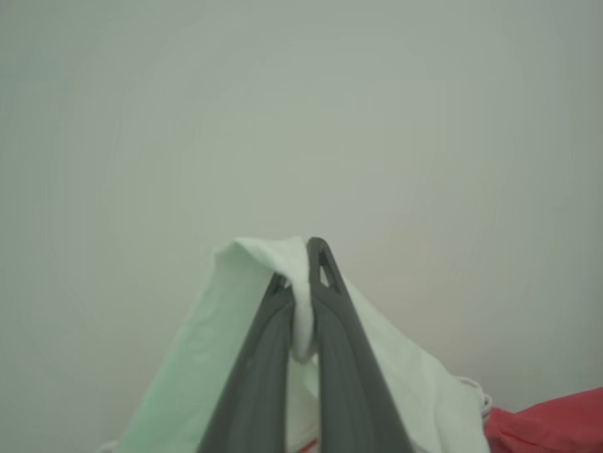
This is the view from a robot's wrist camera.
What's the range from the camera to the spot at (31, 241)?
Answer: 8.3 inches
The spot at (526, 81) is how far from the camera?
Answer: 16.0 inches
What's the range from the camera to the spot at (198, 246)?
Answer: 9.9 inches
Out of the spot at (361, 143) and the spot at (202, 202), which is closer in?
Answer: the spot at (202, 202)
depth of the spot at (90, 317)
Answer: 8.9 inches
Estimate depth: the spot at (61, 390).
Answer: 8.6 inches
